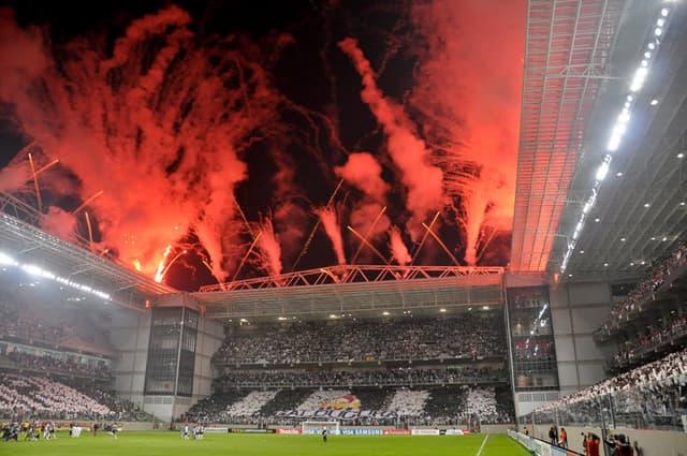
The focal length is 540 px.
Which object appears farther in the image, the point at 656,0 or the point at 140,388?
the point at 140,388

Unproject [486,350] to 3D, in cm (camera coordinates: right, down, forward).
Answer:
(1982, 1692, 7488)

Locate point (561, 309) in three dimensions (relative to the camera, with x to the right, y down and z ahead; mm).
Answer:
(25037, 9350, 62062)

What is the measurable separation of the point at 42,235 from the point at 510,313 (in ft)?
169

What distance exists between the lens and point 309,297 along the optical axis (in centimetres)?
7600

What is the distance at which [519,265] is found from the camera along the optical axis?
201 ft

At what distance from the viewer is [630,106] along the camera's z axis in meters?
28.2

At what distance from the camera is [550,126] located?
33875mm

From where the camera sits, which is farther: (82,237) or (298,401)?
(298,401)

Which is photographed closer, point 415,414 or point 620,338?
point 620,338

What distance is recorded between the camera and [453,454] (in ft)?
104

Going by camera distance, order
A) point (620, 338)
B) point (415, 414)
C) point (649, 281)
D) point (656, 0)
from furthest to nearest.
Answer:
point (415, 414) → point (620, 338) → point (649, 281) → point (656, 0)

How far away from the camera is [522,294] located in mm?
63875

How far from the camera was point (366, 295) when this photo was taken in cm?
7438

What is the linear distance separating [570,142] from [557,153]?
1.55m

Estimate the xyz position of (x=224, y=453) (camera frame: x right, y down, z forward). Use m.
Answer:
(-7.13, 13.54, 32.53)

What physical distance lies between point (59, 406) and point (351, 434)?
33464 millimetres

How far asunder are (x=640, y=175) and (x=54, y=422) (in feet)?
192

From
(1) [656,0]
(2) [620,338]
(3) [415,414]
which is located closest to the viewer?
(1) [656,0]

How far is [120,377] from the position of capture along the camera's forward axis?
7575cm

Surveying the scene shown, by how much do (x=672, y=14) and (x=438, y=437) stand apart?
46.3 meters

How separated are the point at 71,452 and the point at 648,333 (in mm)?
46918

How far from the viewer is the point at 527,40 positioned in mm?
27234
